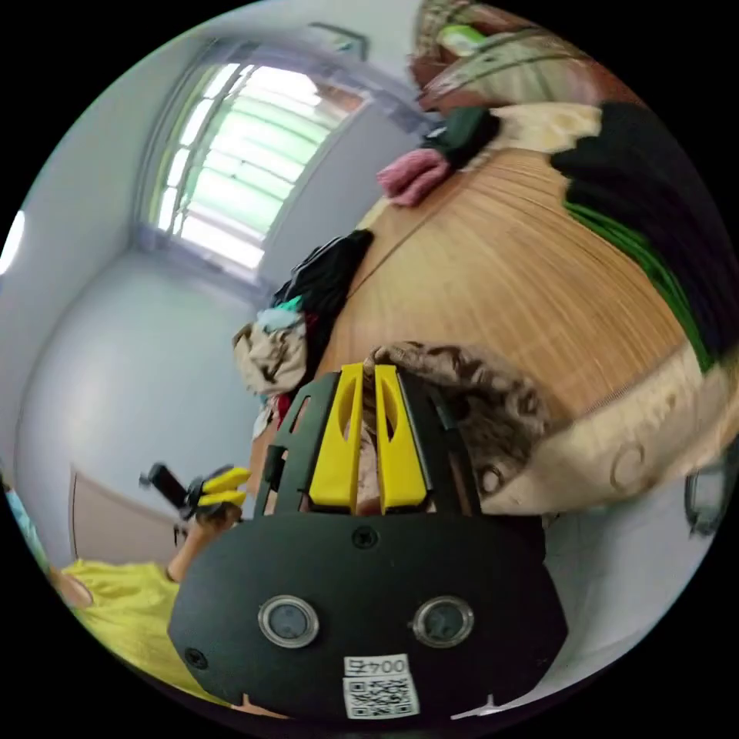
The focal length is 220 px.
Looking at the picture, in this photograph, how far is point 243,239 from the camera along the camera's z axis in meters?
1.981

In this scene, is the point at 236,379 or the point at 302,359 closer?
the point at 302,359

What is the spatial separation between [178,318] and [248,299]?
0.930 meters

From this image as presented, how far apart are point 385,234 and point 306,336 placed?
0.561 meters

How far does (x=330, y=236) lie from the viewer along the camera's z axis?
77.24 inches

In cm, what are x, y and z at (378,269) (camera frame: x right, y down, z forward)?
(4.3, -39.1, 73.0)

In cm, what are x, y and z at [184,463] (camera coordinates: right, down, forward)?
(-155.5, 74.5, 134.7)

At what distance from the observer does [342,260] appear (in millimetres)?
899

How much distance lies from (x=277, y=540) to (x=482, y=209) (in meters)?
0.638

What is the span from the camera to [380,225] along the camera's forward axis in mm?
934

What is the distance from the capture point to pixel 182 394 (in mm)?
1550

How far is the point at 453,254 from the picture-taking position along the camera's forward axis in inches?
16.49

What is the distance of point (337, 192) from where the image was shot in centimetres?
160.3

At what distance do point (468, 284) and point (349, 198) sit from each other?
2.053m

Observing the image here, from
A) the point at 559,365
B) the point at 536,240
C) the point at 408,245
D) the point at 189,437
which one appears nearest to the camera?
the point at 559,365

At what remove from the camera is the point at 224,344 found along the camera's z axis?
201.8 cm

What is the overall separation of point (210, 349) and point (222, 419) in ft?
2.519

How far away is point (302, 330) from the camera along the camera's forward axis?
2.760 feet

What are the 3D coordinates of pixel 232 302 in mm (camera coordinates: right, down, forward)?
(-1669, -918, 2275)

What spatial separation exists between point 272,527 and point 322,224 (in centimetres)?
245.9

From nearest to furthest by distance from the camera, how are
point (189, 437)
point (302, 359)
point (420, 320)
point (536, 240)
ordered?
point (536, 240)
point (420, 320)
point (302, 359)
point (189, 437)

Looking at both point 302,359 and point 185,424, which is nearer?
point 302,359

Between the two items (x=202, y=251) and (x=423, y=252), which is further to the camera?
(x=202, y=251)
